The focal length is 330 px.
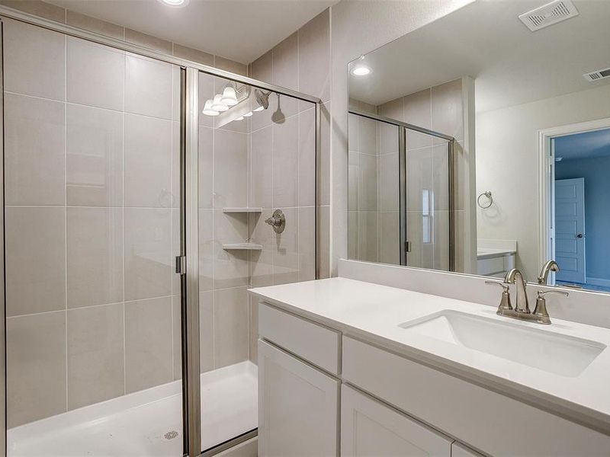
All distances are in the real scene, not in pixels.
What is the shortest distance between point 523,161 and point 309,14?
1.42 metres

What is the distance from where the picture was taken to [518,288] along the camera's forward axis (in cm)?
104

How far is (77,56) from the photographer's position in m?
1.38

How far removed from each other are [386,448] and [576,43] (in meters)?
1.30

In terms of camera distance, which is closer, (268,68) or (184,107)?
(184,107)

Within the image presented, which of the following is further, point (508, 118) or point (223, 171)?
point (223, 171)

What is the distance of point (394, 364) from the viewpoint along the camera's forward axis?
0.83 meters

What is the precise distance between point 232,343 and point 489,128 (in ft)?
5.02

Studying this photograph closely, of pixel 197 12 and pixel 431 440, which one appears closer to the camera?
pixel 431 440

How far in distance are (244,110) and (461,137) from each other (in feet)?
3.35

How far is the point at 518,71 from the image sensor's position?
1.15m

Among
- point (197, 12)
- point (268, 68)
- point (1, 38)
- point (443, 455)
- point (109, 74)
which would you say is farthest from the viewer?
point (268, 68)

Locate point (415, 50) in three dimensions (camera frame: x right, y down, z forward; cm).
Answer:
(49, -78, 146)

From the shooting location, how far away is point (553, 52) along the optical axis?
1.07m

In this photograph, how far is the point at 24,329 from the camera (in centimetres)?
129

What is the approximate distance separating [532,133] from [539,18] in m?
0.36

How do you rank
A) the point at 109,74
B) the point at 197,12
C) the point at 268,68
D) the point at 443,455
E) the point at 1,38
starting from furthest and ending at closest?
the point at 268,68 > the point at 197,12 > the point at 109,74 > the point at 1,38 > the point at 443,455

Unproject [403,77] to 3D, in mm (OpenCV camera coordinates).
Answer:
(451, -691, 1517)

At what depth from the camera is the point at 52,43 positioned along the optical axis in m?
1.28

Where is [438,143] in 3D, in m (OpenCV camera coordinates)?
(0.55, -0.35, 1.37)

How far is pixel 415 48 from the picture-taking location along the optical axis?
1.46 metres

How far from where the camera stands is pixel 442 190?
1368 millimetres

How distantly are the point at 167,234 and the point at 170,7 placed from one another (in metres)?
1.26
